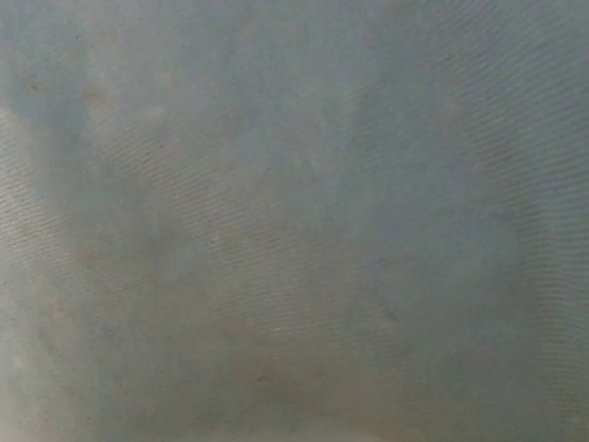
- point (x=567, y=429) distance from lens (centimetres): 8
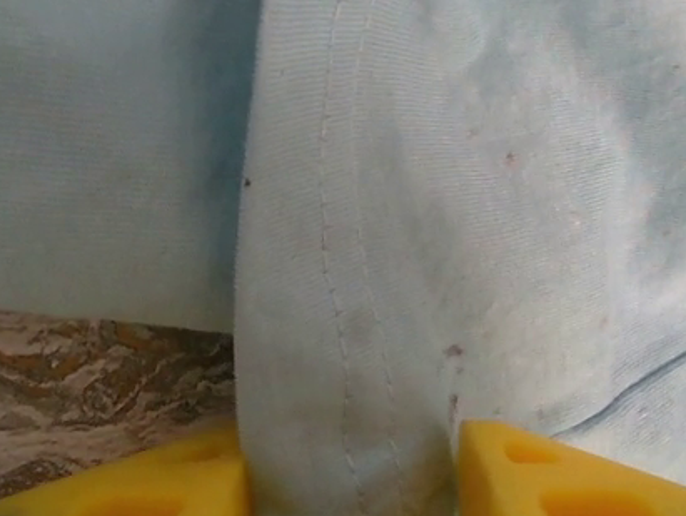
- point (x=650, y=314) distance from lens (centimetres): 11
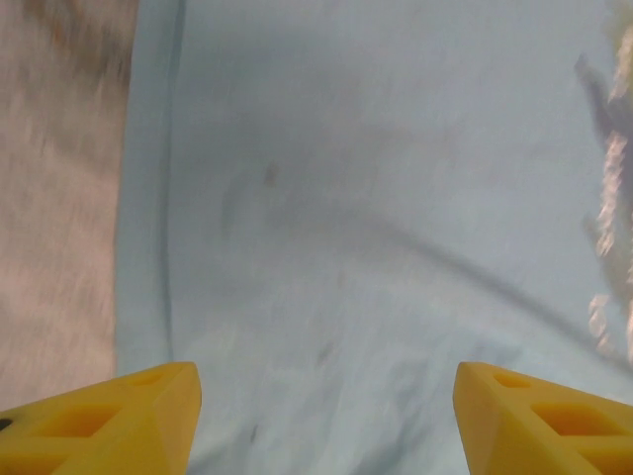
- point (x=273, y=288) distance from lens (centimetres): 16
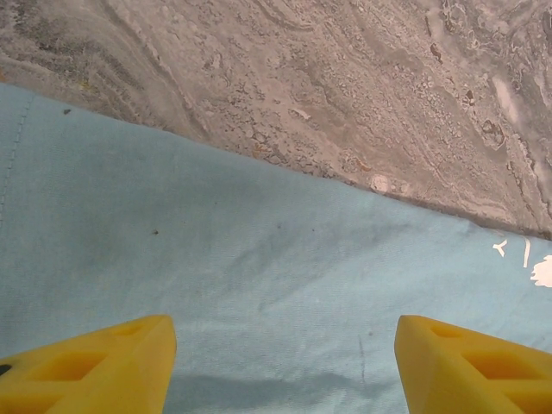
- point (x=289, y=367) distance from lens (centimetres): 15
